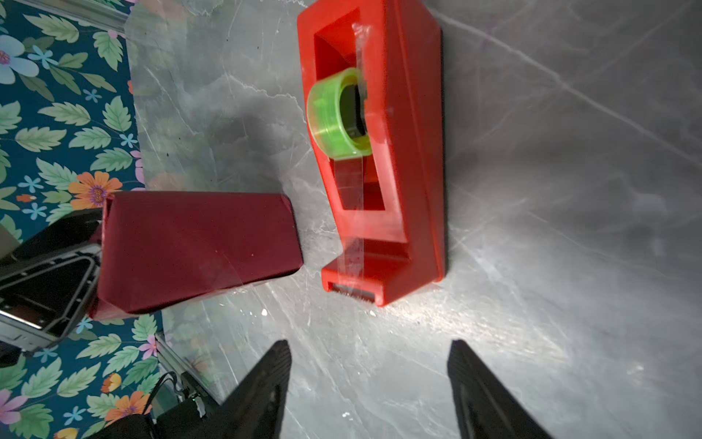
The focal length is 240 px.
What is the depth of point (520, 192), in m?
0.137
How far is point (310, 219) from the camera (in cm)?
24.2
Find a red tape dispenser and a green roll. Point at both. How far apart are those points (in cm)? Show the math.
Red tape dispenser: pixel (369, 43), depth: about 10.7 cm
Green roll: pixel (337, 128), depth: about 11.3 cm
Difference across the image: about 3.6 cm
Depth difference = 11.3 - 10.7 = 0.6 cm
Straight-line distance = sqrt(difference across the image^2 + depth difference^2) = sqrt(3.6^2 + 0.6^2) = 3.6 cm
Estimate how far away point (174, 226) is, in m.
0.175
